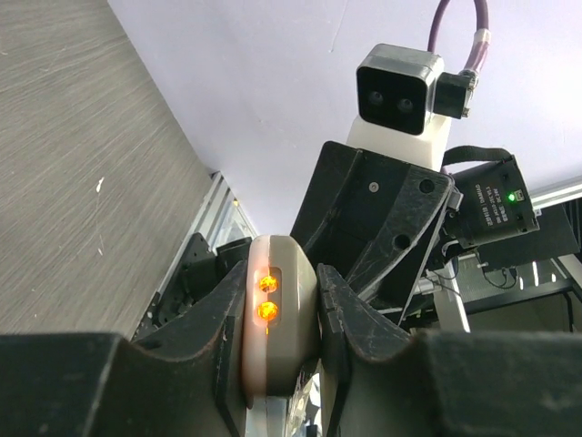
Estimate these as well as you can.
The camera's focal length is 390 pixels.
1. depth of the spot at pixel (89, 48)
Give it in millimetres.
Approximately 557 mm
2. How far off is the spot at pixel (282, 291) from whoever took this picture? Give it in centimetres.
Approximately 10.9 cm
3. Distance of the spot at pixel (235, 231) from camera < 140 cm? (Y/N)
Y
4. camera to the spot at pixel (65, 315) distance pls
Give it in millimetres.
Approximately 389 mm
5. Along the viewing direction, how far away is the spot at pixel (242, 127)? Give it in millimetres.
Approximately 771 mm
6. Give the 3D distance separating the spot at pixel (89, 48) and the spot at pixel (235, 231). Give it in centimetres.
Approximately 41.2 cm
